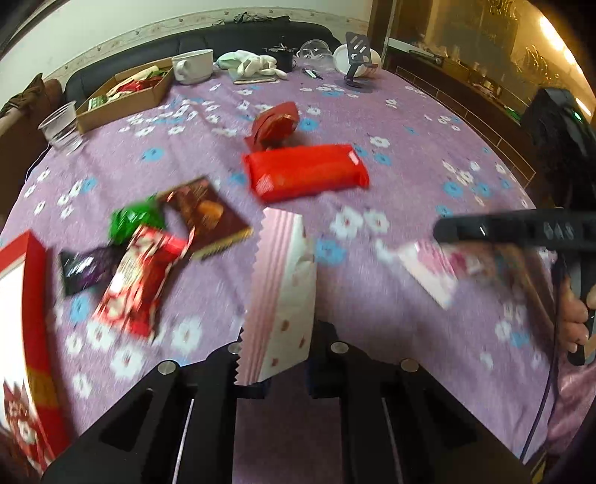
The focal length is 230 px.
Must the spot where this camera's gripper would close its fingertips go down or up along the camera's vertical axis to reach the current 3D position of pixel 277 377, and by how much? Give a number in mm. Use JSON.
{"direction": "down", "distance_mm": 33}

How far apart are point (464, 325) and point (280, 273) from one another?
5.90 inches

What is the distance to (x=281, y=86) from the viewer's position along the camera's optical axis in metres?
0.33

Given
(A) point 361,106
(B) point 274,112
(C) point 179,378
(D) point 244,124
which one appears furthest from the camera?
(A) point 361,106

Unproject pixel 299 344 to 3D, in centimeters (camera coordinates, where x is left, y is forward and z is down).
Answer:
(-0.4, 6.8, 3.2)

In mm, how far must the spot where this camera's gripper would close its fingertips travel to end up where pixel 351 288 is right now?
41

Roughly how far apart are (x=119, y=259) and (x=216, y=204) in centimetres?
7.7

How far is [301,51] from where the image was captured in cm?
39.7

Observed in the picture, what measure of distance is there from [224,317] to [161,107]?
1.117ft

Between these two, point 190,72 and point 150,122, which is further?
point 190,72

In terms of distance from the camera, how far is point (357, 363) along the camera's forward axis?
0.07 m

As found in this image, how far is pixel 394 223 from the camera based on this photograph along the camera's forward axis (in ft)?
0.55

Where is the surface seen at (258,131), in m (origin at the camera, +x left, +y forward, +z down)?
(0.025, 0.187, -0.101)

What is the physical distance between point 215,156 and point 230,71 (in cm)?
33.1

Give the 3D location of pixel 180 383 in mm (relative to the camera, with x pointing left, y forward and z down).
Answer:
(36, 61, 47)

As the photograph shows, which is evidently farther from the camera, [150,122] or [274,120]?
[150,122]

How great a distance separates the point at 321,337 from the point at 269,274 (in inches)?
1.52

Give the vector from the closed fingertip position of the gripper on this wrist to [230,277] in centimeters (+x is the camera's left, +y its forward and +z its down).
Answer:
(3.3, 0.4, -1.5)

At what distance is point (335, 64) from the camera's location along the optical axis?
0.39 metres

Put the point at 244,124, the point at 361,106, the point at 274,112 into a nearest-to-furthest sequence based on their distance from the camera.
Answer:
the point at 274,112
the point at 244,124
the point at 361,106

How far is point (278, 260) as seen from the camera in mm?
64

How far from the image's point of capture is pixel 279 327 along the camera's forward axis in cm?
6.2

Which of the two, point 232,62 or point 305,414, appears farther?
point 232,62

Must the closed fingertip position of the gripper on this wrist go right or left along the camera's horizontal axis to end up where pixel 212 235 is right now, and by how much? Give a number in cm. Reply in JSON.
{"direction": "left", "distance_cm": 4.7}

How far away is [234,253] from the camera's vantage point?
14.4 cm

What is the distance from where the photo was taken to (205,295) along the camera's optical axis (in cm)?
12.7
